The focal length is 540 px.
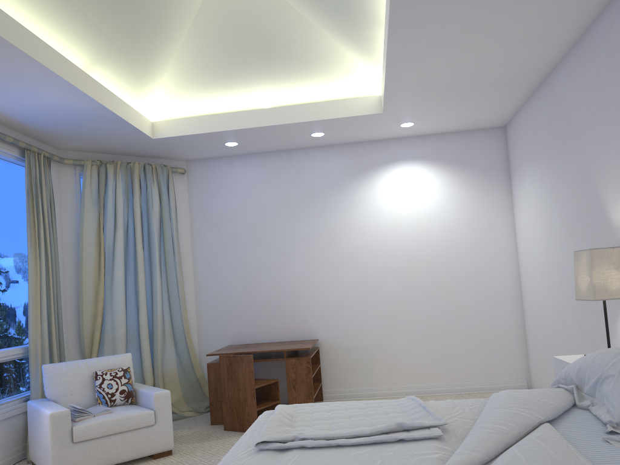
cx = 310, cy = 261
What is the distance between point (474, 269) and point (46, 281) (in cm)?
378

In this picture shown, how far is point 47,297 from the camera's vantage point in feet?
14.2

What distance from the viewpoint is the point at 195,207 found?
5466mm

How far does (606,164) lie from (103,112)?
339 centimetres

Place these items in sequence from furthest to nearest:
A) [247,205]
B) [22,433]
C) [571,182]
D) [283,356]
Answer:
1. [247,205]
2. [283,356]
3. [22,433]
4. [571,182]

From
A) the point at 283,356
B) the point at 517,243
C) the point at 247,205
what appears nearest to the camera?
the point at 283,356

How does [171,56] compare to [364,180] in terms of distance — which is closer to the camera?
[171,56]

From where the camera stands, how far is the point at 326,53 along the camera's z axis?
4.27m

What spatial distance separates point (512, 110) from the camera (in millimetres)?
4657

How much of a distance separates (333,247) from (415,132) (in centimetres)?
135

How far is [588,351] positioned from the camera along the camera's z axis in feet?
11.7

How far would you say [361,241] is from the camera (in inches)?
207

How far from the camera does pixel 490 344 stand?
16.6 feet

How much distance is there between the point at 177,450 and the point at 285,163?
287cm

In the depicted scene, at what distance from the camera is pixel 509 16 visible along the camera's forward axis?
9.73 ft

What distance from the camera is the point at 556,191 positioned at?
3.93 meters

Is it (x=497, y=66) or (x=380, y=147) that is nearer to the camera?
(x=497, y=66)

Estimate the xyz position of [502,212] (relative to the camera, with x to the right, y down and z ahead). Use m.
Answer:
(1.84, -0.46, 5.11)

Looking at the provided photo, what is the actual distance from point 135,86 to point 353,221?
2.30 meters

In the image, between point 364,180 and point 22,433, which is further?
point 364,180

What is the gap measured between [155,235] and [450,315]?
2919mm

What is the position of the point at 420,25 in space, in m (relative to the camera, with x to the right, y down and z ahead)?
(0.61, -1.31, 2.98)

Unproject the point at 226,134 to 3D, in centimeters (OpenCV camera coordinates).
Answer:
(-73, -111, 472)
